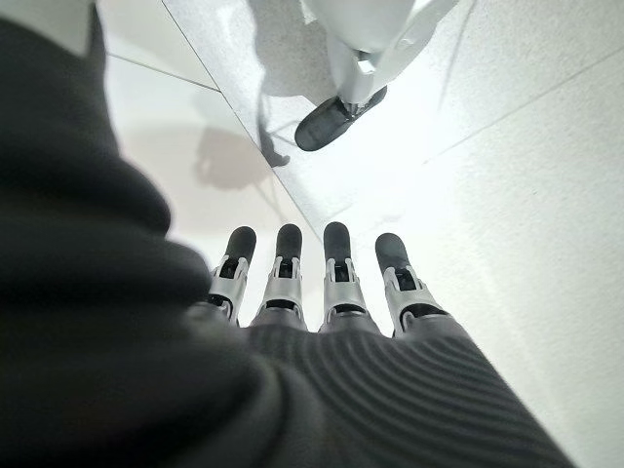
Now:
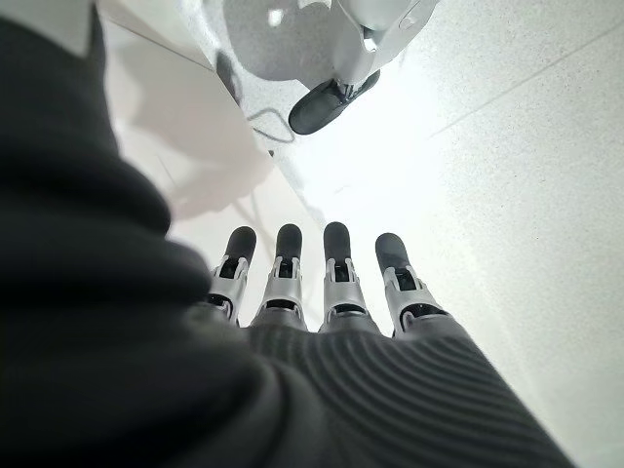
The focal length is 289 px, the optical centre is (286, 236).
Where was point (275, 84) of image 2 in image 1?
[281, 100]
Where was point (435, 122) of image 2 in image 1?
[446, 137]
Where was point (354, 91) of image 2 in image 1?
[360, 108]
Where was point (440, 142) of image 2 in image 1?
[452, 158]
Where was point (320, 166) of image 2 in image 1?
[326, 182]
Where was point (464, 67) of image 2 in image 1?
[477, 81]
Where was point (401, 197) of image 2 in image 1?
[411, 214]
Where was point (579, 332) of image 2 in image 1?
[605, 360]
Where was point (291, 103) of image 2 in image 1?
[297, 119]
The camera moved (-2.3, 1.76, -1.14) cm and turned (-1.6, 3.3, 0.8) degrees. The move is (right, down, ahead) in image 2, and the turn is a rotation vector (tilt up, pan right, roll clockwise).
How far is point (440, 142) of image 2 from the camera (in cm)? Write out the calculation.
Match in image 1: (452, 158)
Lens distortion: small
With the camera's turn undone = (452, 158) rotated by (1.6, -3.3, -0.8) degrees = (431, 150)
Disparity in x = 431 − 440 = -9 px, too small to triangulate
Estimated depth ≈ 54.9 cm
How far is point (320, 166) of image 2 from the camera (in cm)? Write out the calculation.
Match in image 1: (326, 182)
Lens distortion: small
With the camera's turn undone = (326, 182) rotated by (1.6, -3.3, -0.8) degrees = (309, 174)
Disparity in x = 309 − 320 = -11 px
Pixels from centre = 309 − 286 = 23 px
Depth = (focal length × move right − pixels from centre × move ahead) ÷ disparity = (289 × (-2.3) − 23 × (-1.14)) ÷ (-11) = (-664.7 − (-26.22)) ÷ (-11) = -638.48 ÷ (-11) = 58.0 cm
